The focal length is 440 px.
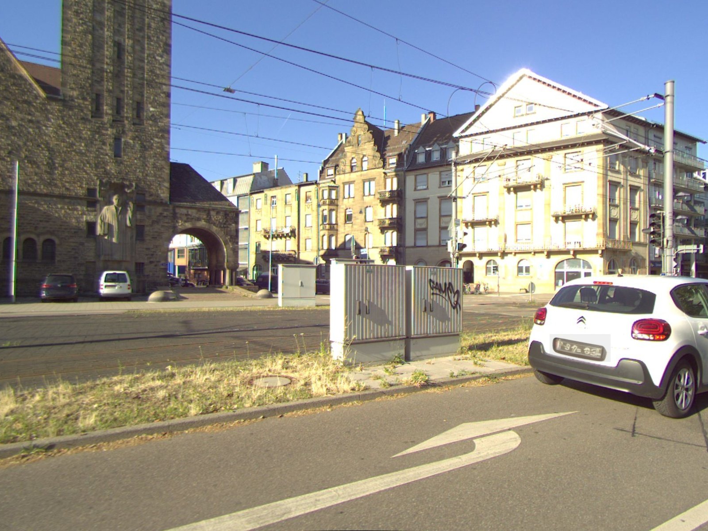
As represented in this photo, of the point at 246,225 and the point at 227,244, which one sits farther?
the point at 246,225

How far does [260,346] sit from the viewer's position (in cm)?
819

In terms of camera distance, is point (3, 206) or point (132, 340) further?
point (3, 206)

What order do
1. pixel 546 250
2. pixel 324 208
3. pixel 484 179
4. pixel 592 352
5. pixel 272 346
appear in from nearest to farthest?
pixel 592 352 < pixel 272 346 < pixel 546 250 < pixel 484 179 < pixel 324 208

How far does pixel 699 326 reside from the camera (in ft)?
16.0

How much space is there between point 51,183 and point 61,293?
9123mm

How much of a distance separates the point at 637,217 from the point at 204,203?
45.6 meters

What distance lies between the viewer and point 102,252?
1229 inches

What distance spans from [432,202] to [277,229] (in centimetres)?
2710

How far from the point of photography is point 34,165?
29700mm

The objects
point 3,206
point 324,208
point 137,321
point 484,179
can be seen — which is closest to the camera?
point 137,321

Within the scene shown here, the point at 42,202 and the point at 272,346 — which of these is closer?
the point at 272,346

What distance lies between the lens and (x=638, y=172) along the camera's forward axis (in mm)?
48412

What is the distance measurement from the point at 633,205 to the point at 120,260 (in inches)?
1998

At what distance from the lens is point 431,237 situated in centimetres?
5524

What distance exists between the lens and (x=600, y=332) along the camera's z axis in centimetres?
477

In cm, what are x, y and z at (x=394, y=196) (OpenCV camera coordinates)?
(537, -875, 5748)

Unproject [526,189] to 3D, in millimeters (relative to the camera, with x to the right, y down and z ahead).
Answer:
(19448, -8271, 48834)

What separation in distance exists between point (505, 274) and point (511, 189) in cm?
939

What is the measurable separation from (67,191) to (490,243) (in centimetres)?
4134

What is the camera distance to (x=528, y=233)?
159ft

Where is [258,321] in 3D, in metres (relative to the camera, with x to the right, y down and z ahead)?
(-2.68, 1.52, 12.29)

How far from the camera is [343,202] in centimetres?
6338
